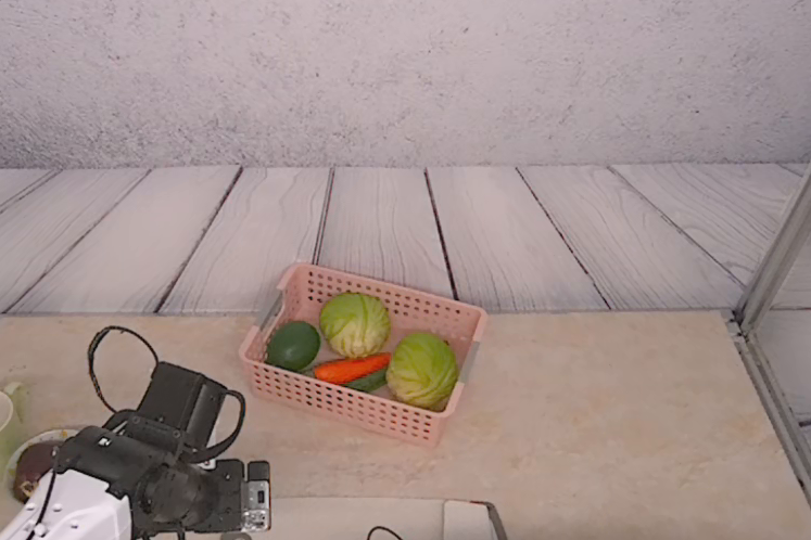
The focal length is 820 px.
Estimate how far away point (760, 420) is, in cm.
111.1
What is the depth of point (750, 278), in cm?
121.7
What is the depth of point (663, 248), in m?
1.181
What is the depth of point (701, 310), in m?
1.261
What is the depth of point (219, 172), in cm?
108.7
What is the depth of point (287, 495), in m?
1.041
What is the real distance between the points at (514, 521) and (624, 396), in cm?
27.1
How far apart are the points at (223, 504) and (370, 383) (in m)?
0.419
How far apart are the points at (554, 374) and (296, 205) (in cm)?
43.5
